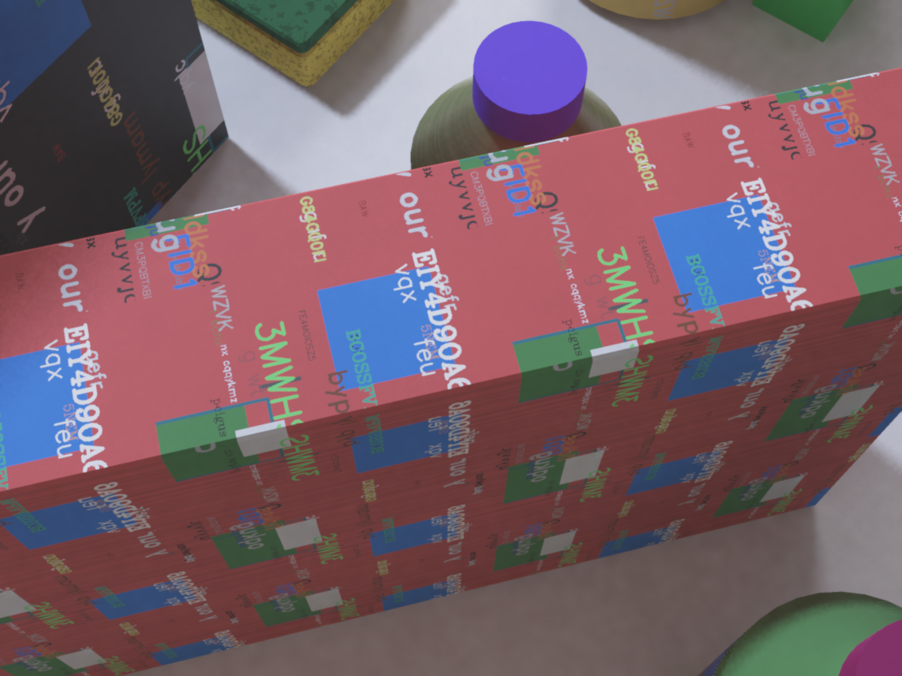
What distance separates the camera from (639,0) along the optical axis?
0.503m

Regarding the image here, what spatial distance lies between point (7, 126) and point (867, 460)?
0.997 ft

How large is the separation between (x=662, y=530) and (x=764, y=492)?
36 mm

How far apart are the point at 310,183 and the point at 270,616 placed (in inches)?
6.92

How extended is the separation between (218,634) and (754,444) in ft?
0.567

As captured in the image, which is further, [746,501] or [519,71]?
[746,501]

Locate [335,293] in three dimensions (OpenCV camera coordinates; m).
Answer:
(-0.024, -0.009, 0.265)

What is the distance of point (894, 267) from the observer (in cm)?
26.8

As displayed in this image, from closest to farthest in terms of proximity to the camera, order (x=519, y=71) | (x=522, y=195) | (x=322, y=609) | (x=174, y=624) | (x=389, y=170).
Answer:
(x=522, y=195) → (x=519, y=71) → (x=174, y=624) → (x=322, y=609) → (x=389, y=170)

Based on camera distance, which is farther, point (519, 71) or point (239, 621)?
point (239, 621)

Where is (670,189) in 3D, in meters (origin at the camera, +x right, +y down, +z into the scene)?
(0.048, -0.032, 0.276)

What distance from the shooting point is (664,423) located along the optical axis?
12.17 inches

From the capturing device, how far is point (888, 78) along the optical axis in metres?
0.288

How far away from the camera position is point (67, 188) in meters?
0.421

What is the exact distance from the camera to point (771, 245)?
10.64 inches

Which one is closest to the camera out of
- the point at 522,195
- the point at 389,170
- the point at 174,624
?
the point at 522,195

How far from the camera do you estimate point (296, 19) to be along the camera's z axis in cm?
48.4

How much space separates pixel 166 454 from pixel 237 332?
2.9 cm

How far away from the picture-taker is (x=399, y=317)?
26.3 cm

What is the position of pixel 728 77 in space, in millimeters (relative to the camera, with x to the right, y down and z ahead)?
(112, -105, 508)

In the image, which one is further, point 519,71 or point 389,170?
point 389,170

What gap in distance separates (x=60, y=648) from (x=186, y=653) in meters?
0.053

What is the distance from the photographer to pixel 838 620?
28.5 centimetres
